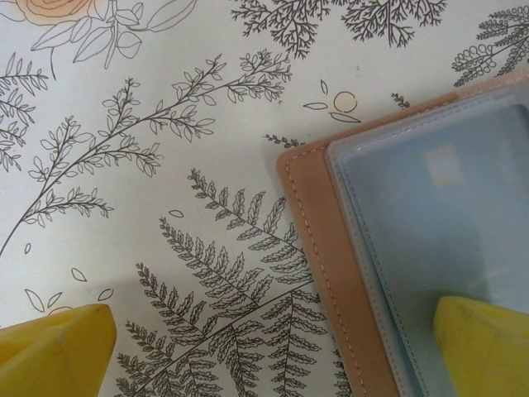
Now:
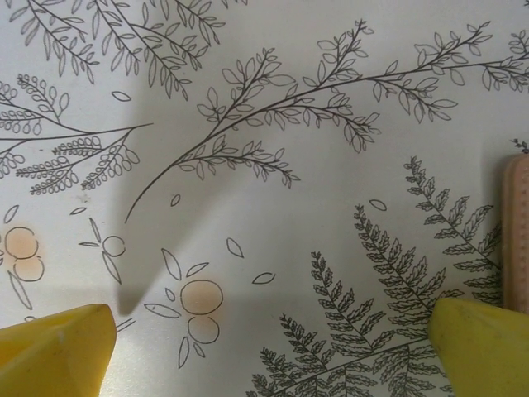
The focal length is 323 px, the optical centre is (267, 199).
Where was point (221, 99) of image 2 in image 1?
[44, 163]
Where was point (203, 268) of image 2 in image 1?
[59, 297]
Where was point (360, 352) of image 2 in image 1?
[195, 340]
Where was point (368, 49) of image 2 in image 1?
[139, 97]
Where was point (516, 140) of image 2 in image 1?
[267, 135]
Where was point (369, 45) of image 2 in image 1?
[139, 95]
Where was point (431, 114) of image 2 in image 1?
[198, 133]
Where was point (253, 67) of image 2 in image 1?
[61, 133]
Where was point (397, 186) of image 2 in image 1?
[187, 195]
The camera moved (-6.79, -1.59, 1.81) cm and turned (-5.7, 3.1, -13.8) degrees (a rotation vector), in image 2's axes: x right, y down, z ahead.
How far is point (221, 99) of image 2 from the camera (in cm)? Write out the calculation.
In image 1: (44, 163)
Lens distortion: small
With the camera's turn undone = (44, 163) rotated by (5.7, -3.1, 13.8) degrees = (31, 70)
Disparity in x = 31 - 221 = -190 px
Pixels from centre = 31 - 267 = -236 px
Depth = (focal length * move right - pixels from centre * move ahead) / disparity = (323 * (-6.79) - (-236) * 1.81) / (-190) = (-2193.17 - (-427.16)) / (-190) = -1766.01 / (-190) = 9.3 cm
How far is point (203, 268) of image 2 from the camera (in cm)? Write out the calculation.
In image 1: (59, 297)
Lens distortion: small
With the camera's turn undone = (59, 297) rotated by (5.7, -3.1, 13.8) degrees = (23, 211)
Disparity in x = 23 - 203 = -180 px
Pixels from centre = 23 - 267 = -244 px
Depth = (focal length * move right - pixels from centre * move ahead) / disparity = (323 * (-6.79) - (-244) * 1.81) / (-180) = (-2193.17 - (-441.64)) / (-180) = -1751.53 / (-180) = 9.7 cm
